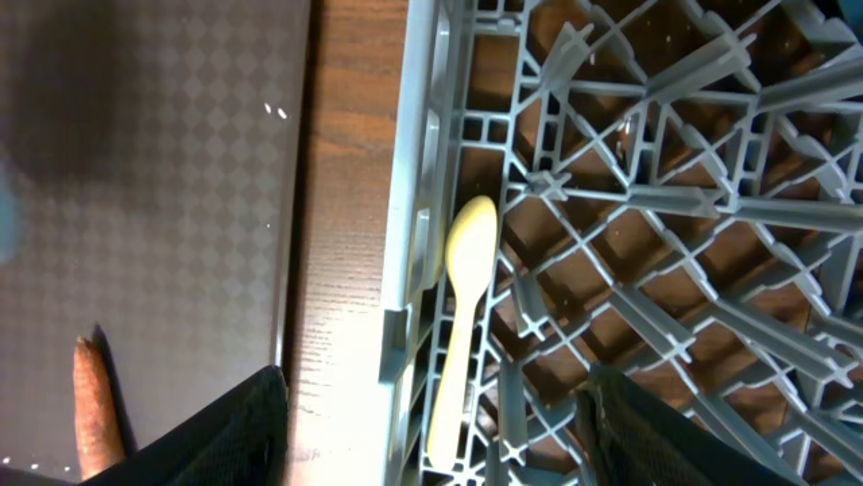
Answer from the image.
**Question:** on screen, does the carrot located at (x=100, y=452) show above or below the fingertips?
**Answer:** below

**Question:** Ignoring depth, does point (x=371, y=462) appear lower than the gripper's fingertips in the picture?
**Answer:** yes

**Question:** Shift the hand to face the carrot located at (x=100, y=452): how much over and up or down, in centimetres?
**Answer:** 23 left and 19 down

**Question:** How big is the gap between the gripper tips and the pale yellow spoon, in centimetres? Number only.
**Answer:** 13

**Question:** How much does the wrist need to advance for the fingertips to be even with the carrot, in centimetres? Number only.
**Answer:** 14

